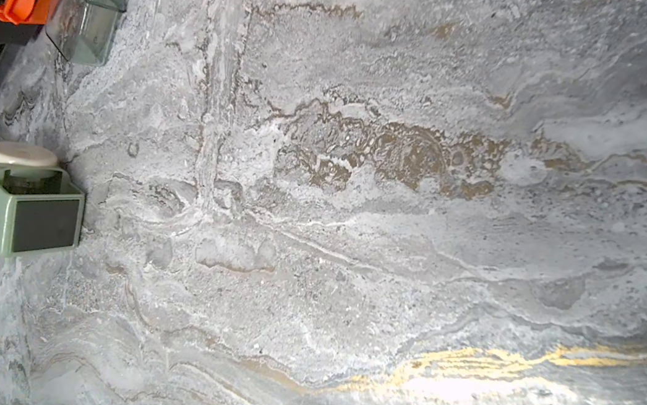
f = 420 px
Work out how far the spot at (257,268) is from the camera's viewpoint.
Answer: 248 mm, roughly.
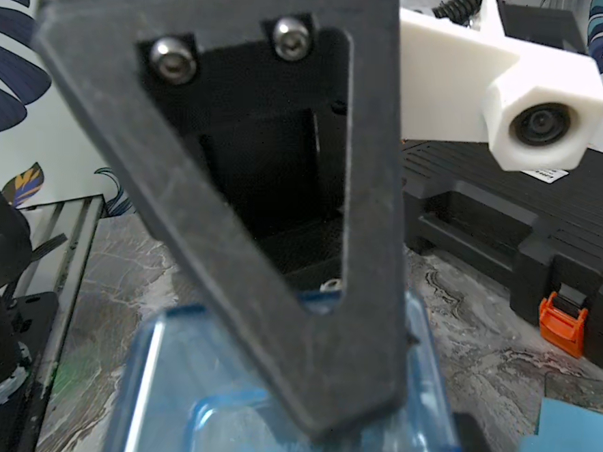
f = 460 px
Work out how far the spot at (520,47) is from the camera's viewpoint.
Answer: 112 mm, roughly.
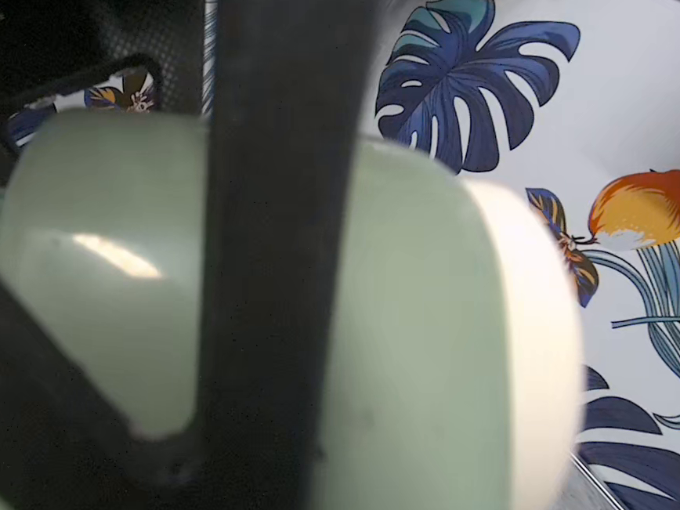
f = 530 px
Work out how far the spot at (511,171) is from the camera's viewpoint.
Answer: 703 mm, roughly.
